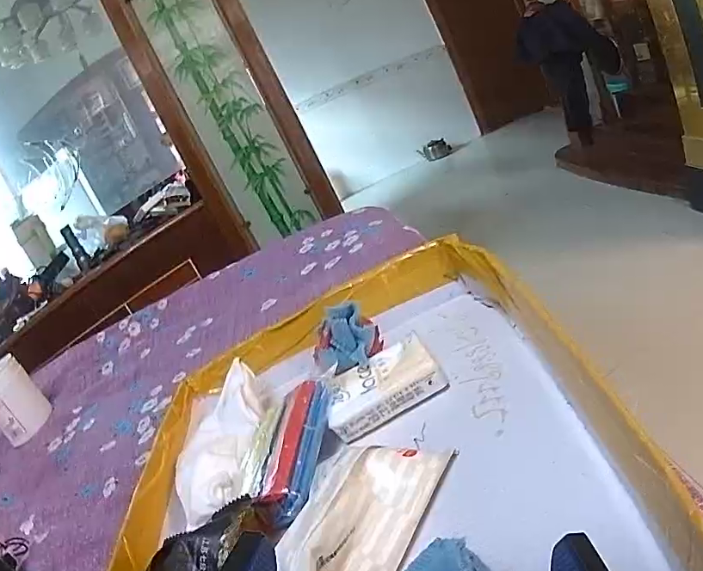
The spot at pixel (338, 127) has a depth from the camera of 4.55 metres.
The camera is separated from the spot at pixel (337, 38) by 4.34 metres.
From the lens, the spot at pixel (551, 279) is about 1.89 metres away.
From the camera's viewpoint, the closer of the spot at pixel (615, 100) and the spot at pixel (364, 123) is the spot at pixel (615, 100).
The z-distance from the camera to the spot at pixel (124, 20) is 1.14 metres.
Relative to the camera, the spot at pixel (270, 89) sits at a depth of 1.35 metres.
